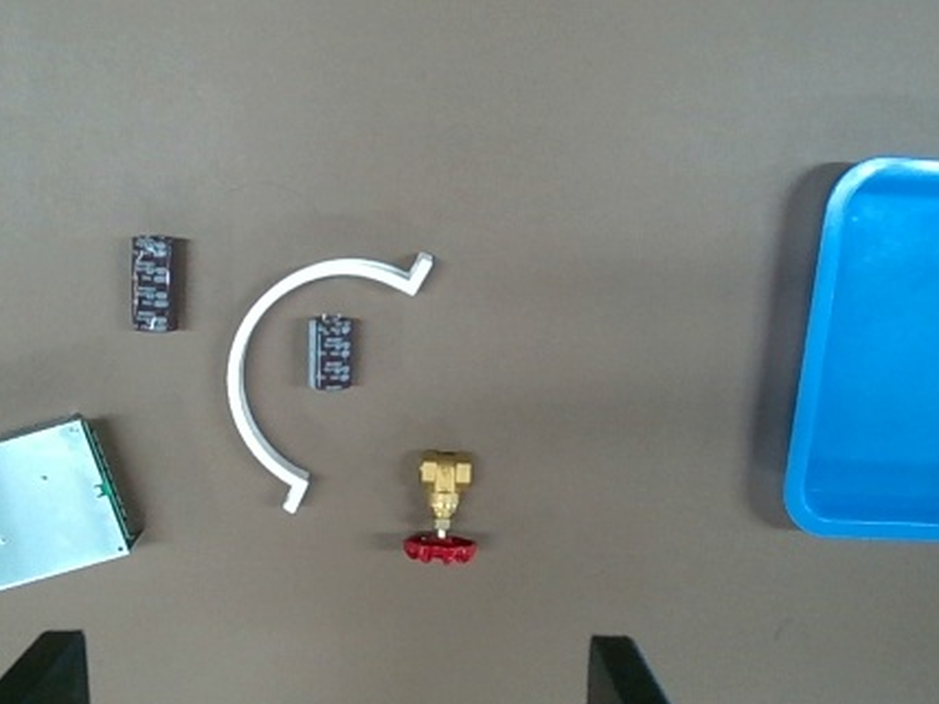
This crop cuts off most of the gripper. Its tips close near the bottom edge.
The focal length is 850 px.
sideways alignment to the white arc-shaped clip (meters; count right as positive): -0.026
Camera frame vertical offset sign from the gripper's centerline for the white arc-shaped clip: up
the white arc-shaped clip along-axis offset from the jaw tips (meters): 0.404
